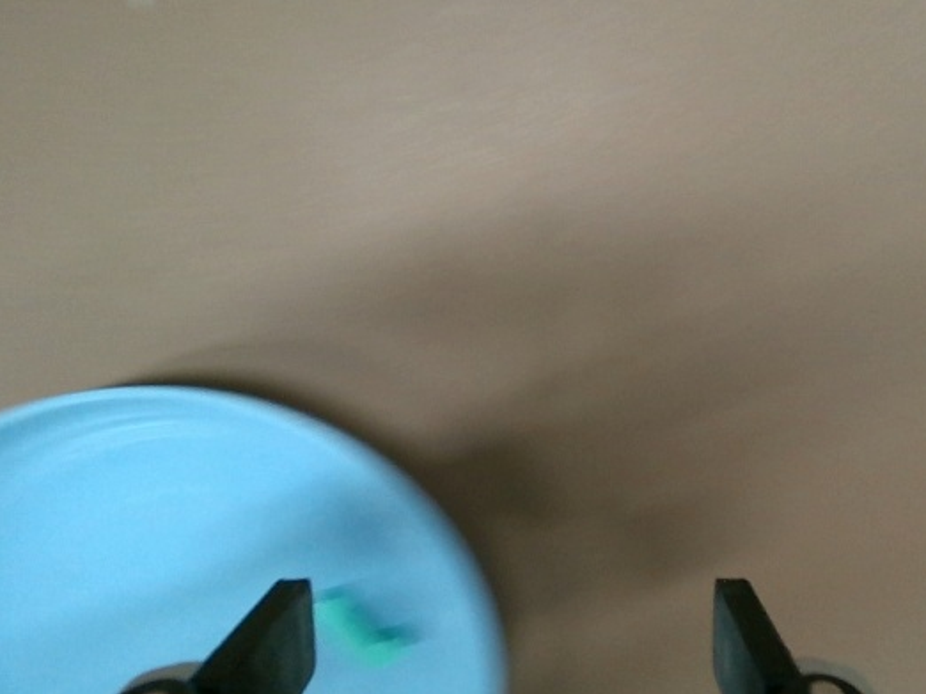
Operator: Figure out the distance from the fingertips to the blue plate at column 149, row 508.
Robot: Around 13.3 cm.
